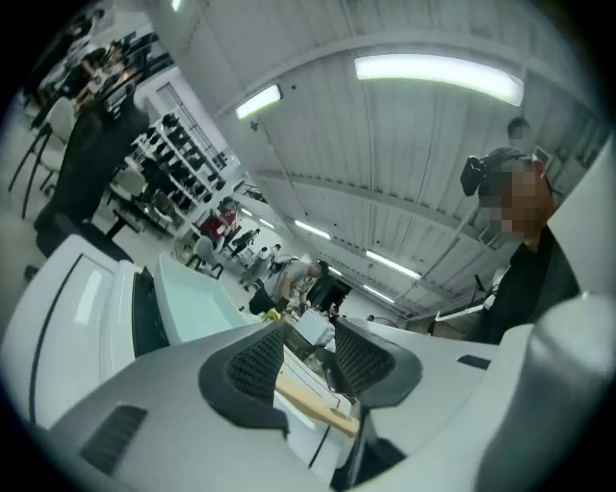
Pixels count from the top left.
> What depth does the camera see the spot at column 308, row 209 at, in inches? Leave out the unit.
155.9
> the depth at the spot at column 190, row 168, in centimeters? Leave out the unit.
220.4
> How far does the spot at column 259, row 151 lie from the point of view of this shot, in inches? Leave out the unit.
115.9
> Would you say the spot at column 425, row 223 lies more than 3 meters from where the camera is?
no
